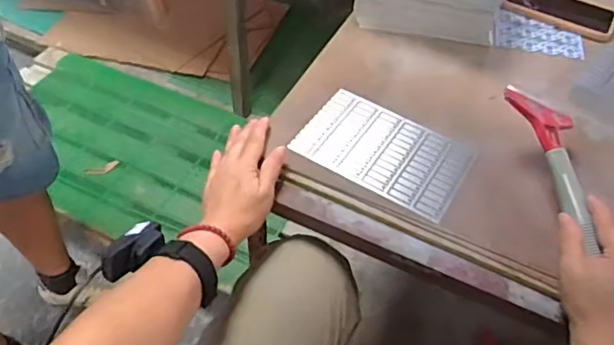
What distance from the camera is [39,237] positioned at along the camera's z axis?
1129 mm

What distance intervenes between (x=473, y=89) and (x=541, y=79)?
0.095 m

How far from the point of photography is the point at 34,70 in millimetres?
1712

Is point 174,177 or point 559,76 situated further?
point 174,177

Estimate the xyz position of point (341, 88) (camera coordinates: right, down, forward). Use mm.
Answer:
(46, -109, 713)

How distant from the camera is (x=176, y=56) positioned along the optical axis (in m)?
1.774

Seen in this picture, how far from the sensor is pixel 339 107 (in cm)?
68.2

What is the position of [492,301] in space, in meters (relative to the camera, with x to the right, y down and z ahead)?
(0.190, 0.132, 0.561)

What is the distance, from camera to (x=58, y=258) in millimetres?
1185

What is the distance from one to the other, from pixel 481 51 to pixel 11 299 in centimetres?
124.1

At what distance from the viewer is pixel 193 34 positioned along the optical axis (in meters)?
1.729

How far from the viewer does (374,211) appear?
0.593 m

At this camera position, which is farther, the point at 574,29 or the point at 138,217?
the point at 138,217

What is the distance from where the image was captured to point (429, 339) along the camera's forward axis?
1099 millimetres

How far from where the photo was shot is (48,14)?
5.718 ft

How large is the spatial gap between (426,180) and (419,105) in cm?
13.3

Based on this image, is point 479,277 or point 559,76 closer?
point 479,277

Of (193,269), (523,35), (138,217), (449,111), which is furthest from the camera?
(138,217)

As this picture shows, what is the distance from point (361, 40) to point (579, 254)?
1.329 ft

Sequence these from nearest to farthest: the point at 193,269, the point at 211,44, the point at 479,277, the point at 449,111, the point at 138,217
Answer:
the point at 193,269 → the point at 479,277 → the point at 449,111 → the point at 138,217 → the point at 211,44

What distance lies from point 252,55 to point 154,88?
44.9 cm

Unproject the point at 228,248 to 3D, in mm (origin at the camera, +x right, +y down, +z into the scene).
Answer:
(-79, 76, 557)

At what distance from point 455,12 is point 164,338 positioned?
0.522m
